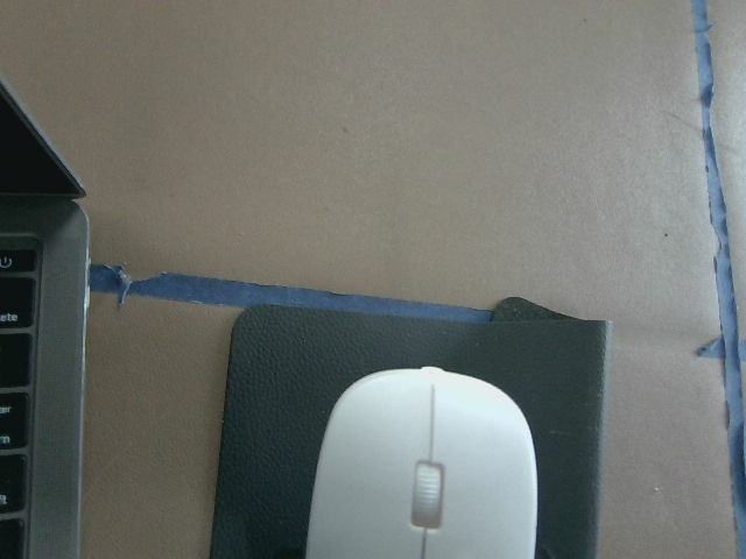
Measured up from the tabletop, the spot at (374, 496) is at 7.0 cm.
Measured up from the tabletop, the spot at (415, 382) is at 7.0 cm.
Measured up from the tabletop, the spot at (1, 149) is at 4.9 cm.
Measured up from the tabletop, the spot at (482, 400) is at 7.5 cm.
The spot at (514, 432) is 7.7 cm above the tabletop.
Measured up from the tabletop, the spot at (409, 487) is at 7.4 cm.
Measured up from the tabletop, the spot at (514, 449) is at 7.8 cm.
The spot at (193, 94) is 0.0 cm above the tabletop.
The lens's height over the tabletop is 20.3 cm.
